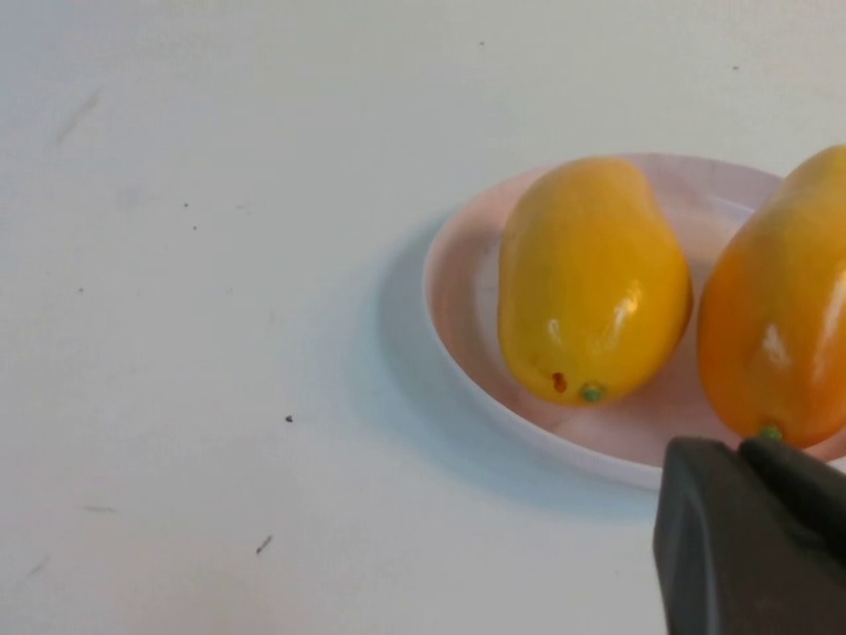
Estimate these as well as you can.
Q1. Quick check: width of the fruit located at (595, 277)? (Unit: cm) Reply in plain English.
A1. The fruit located at (595, 277) has a width of 6.1 cm.

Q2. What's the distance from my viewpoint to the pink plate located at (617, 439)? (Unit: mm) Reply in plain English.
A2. The pink plate located at (617, 439) sits 271 mm from the camera.

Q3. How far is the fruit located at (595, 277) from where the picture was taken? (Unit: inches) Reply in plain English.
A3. The camera sees the fruit located at (595, 277) at a depth of 9.6 in.

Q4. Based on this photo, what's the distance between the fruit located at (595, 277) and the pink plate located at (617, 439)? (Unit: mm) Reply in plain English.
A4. In the real scene, the fruit located at (595, 277) and the pink plate located at (617, 439) are separated by 61 mm, point to point.

